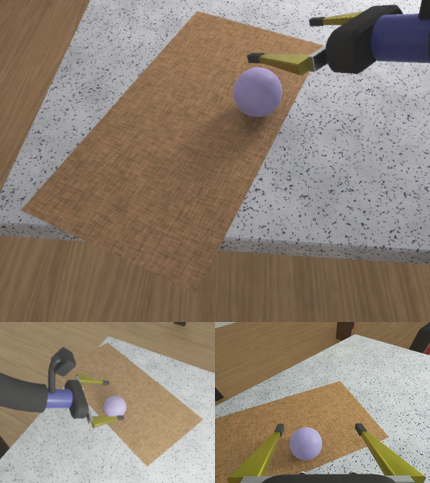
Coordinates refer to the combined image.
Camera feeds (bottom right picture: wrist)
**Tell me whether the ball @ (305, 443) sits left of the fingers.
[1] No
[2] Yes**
2

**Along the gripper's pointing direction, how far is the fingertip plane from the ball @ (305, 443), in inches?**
0.5 in.

